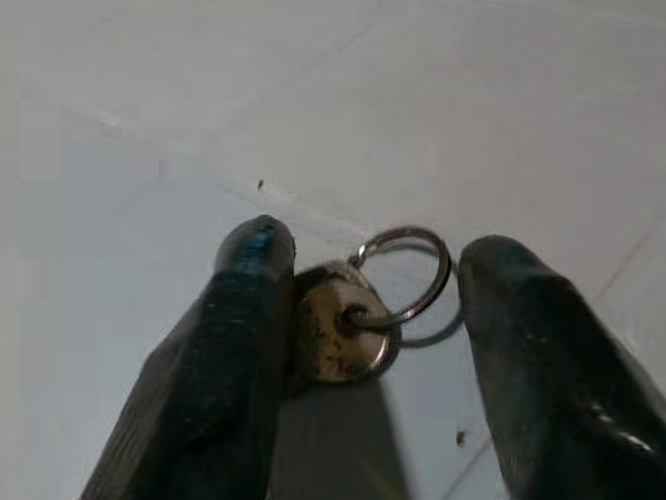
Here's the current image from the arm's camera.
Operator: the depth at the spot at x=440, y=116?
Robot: 15.2 cm
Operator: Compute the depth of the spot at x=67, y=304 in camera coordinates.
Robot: 12.3 cm
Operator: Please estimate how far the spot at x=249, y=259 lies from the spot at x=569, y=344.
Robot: 5.0 cm
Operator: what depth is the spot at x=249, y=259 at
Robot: 8.4 cm
